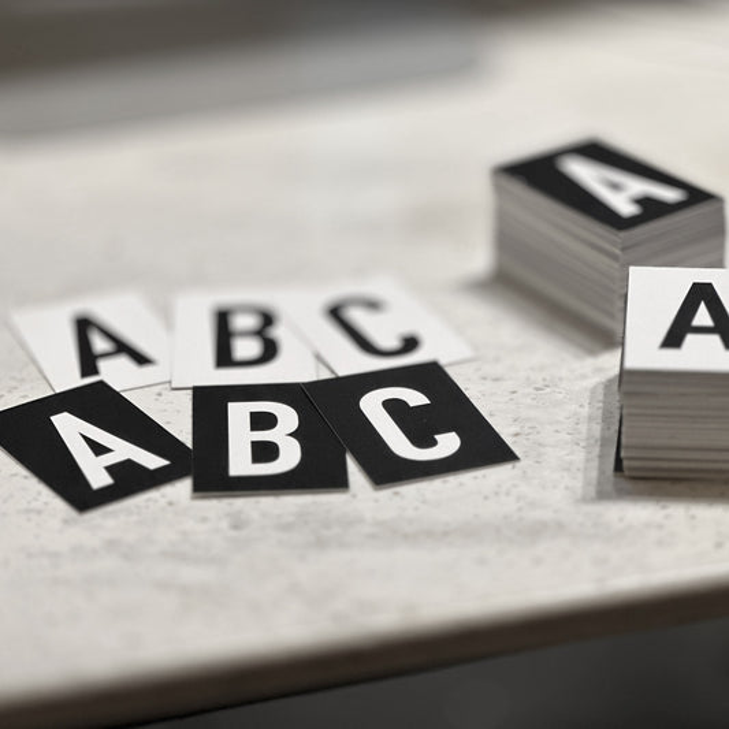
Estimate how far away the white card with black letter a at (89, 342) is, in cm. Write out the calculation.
Opposite edges: (30, 356), (168, 333)
Real span ≈ 5.7 cm
Span in pixels = √((168 − 30)² + (356 − 333)²) = 140 px
Focal length ≈ 2920 px
Distance from the camera = focal length × real span ÷ span in pixels = 2920 × 5.7 ÷ 140 = 118.9 cm
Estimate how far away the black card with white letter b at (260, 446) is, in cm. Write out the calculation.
Opposite edges: (191, 450), (345, 450)
Real span ≈ 5.7 cm
Span in pixels = 345 − 191 = 154 px
Distance from the camera = focal length × real span ÷ span in pixels = 2920 × 5.7 ÷ 154 = 108.1 cm
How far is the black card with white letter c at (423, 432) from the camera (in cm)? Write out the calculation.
Opposite edges: (305, 385), (517, 460)
Real span ≈ 8.5 cm
Span in pixels = √((517 − 305)² + (460 − 385)²) = 225 px
Distance from the camera = focal length × real span ÷ span in pixels = 2920 × 8.5 ÷ 225 = 110.3 cm
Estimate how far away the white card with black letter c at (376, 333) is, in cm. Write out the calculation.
Opposite edges: (280, 298), (472, 356)
Real span ≈ 8.1 cm
Span in pixels = √((472 − 280)² + (356 − 298)²) = 201 px
Distance from the camera = focal length × real span ÷ span in pixels = 2920 × 8.1 ÷ 201 = 117.7 cm
